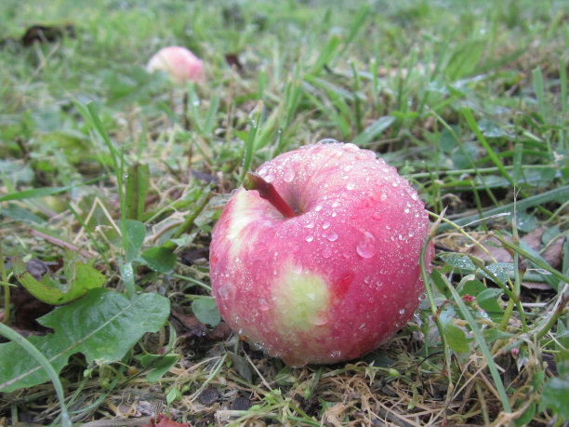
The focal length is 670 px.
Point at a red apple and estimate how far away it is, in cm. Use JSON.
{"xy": [320, 255], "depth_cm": 20.0}
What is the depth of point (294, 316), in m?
0.201
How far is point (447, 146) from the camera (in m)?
0.310
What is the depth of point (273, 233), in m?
0.208
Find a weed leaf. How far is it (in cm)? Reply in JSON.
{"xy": [55, 287], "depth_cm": 23.2}
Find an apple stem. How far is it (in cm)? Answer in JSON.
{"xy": [268, 193], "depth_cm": 21.7}
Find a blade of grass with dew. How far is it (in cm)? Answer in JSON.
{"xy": [481, 343], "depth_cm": 18.5}
